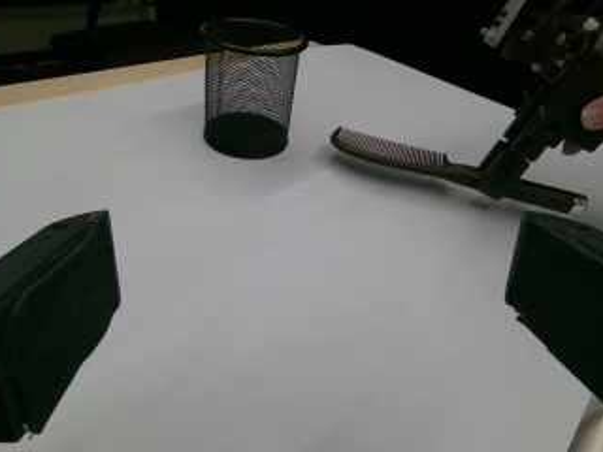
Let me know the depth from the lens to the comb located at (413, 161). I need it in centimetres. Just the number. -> 37
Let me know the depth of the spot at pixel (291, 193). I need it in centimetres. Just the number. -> 34
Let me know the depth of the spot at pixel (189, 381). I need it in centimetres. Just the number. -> 21
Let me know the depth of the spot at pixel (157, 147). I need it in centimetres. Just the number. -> 37
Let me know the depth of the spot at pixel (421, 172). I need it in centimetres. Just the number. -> 37
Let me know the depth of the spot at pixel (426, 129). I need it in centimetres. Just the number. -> 48
